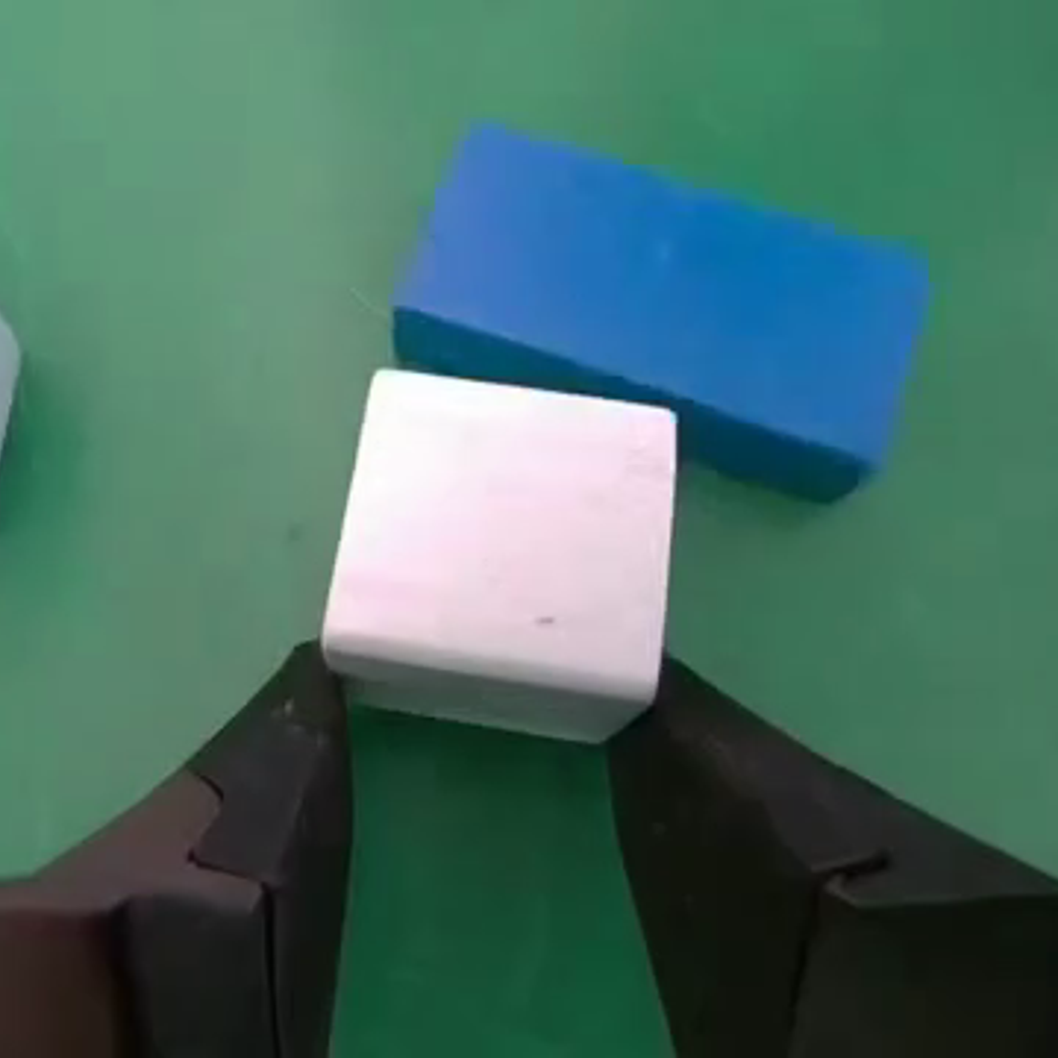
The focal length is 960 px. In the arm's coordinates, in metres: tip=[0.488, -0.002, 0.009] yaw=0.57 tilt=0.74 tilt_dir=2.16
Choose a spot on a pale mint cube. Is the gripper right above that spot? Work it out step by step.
Pale mint cube: at (504, 551)
Spot straight below the gripper: (483, 705)
Gap right in the image ≈ 0.000 m
Gap up in the image ≈ 0.009 m
Image right, in the arm's axes = (cos(yaw), sin(yaw)) = (cos(0.57), sin(0.57)) = (0.842, 0.540)
Image up, in the arm's axes = (-sin(yaw), cos(yaw)) = (-0.540, 0.842)
Move = gap right × image right + gap up × image up = 0.000 × (0.842, 0.540) + 0.009 × (-0.540, 0.842) = (-0.005, 0.008) m
New position = tip + move = (0.488, -0.002) + (-0.005, 0.008) = (0.483, 0.006) m
Length of the move = √((-0.005)² + 0.008²) = 0.009 m
Lined up (within 0.02 m)? 0.009 < 0.02, so yes
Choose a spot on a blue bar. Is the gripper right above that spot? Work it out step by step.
Blue bar: at (659, 304)
Spot straight below the gripper: (483, 705)
Gap right in the image ≈ 0.021 m
Gap up in the image ≈ 0.044 m
Image right, in the arm's axes = (cos(yaw), sin(yaw)) = (cos(0.57), sin(0.57)) = (0.842, 0.540)
Image up, in the arm's axes = (-sin(yaw), cos(yaw)) = (-0.540, 0.842)
Move = gap right × image right + gap up × image up = 0.021 × (0.842, 0.540) + 0.044 × (-0.540, 0.842) = (-0.006, 0.048) m
New position = tip + move = (0.488, -0.002) + (-0.006, 0.048) = (0.482, 0.046) m
Length of the move = √((-0.006)² + 0.048²) = 0.048 m
Lined up (within 0.02 m)? 0.048 ≥ 0.02, so no
